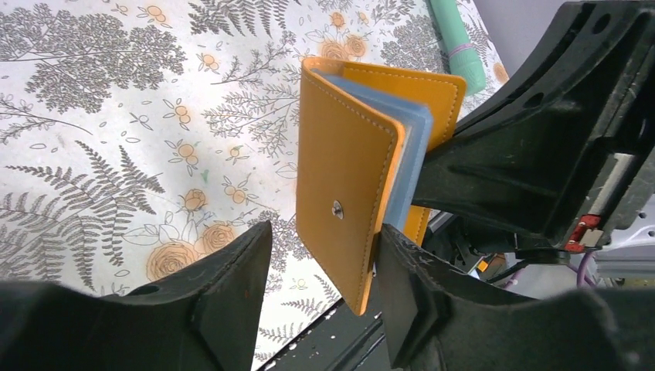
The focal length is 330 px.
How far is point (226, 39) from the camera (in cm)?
33.1
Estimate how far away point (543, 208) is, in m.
0.155
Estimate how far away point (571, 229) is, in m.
0.145
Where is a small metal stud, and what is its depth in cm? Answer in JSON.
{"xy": [337, 210], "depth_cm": 15.5}
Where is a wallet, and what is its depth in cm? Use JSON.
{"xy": [369, 170], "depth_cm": 12.8}
